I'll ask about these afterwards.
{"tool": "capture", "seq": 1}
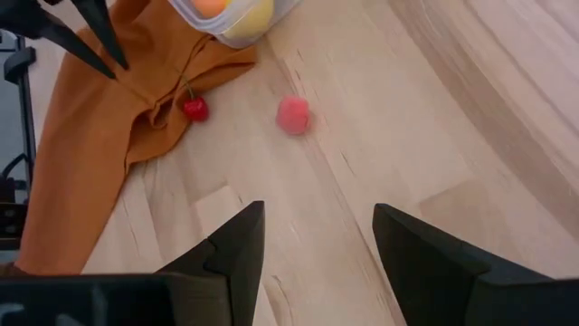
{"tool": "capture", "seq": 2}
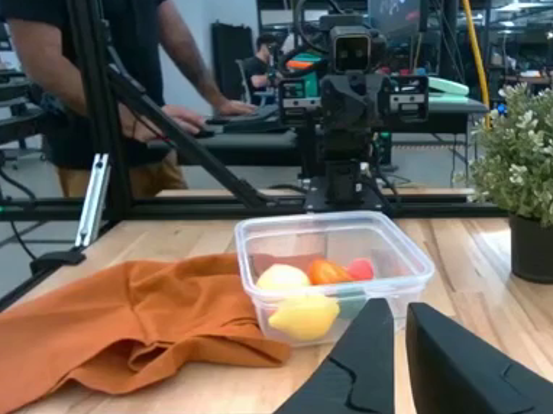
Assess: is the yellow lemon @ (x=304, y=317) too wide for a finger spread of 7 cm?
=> No
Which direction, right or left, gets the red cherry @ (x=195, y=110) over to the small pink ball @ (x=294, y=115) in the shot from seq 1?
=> Right
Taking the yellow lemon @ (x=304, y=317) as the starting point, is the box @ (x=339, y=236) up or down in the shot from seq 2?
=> Up
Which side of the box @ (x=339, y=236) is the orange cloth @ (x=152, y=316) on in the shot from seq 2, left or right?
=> Left
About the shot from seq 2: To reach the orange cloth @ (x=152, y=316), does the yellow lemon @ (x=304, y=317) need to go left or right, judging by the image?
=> Left
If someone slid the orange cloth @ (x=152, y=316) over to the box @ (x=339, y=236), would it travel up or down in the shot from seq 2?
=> Up
